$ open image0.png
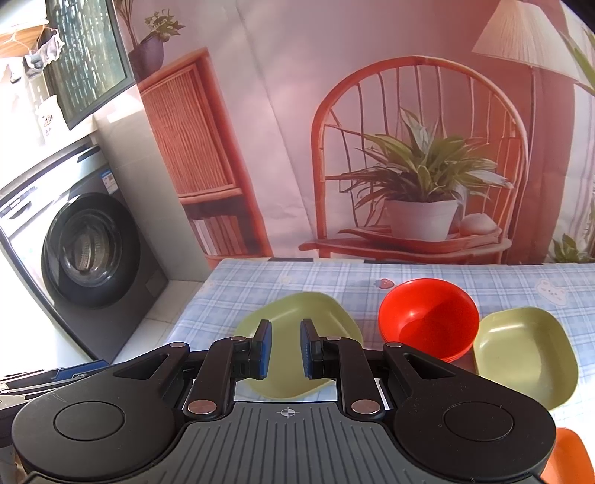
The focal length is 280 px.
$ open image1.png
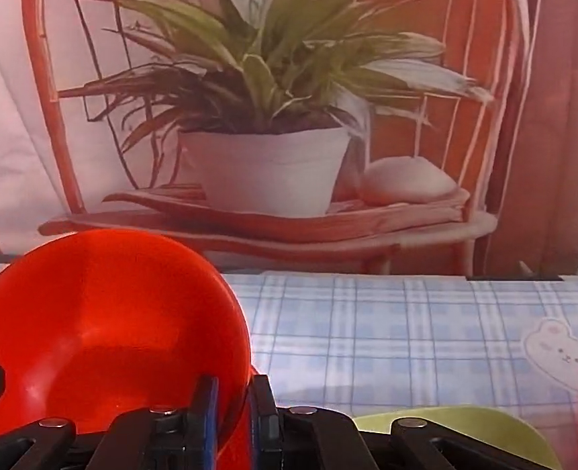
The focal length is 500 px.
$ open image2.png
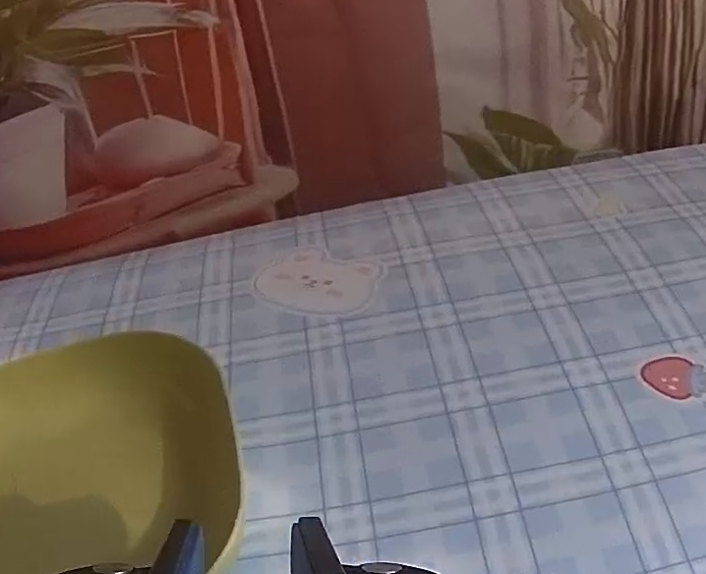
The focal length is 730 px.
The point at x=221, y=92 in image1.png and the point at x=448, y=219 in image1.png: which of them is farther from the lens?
point at x=448, y=219 in image1.png
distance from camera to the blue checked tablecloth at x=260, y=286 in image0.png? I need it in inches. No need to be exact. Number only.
19
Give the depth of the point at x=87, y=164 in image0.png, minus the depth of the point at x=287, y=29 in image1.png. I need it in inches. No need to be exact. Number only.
24
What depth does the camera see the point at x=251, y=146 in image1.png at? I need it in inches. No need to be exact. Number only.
17
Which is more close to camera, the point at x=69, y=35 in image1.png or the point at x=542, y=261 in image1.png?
point at x=69, y=35 in image1.png
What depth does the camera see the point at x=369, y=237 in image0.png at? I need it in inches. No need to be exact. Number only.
22
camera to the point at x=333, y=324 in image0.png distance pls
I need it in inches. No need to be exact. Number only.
14
